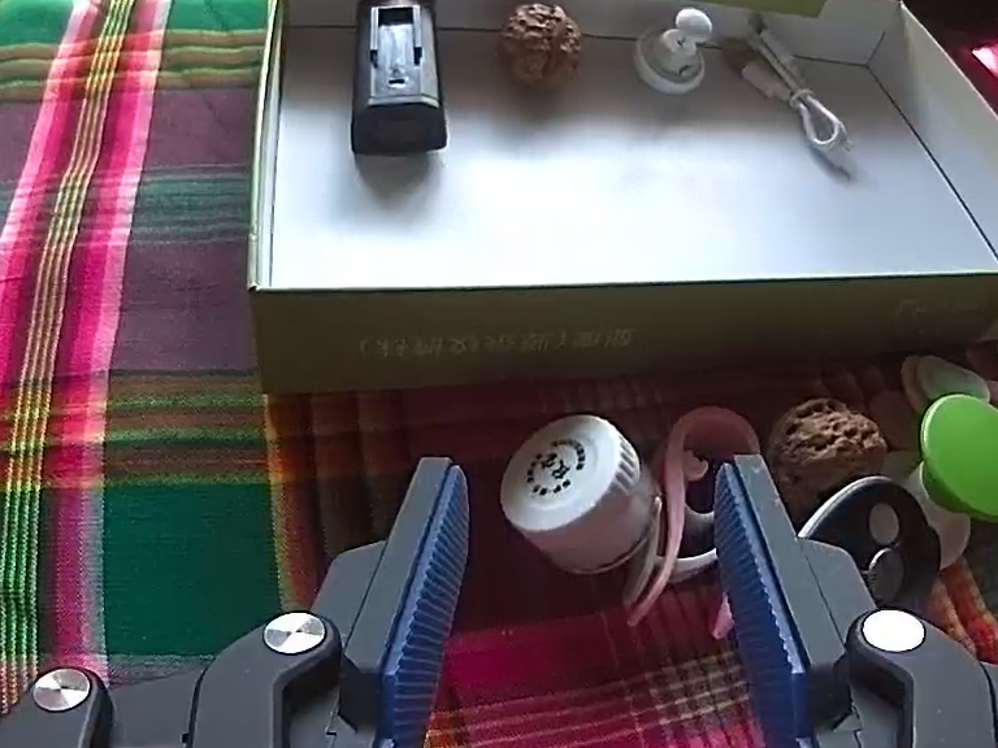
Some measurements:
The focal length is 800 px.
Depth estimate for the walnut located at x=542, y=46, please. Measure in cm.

23.8 cm.

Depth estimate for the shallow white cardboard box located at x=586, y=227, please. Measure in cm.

22.0 cm.

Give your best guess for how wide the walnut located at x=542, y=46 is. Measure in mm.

25 mm.

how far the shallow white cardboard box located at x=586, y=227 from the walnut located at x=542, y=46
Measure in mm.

61 mm.

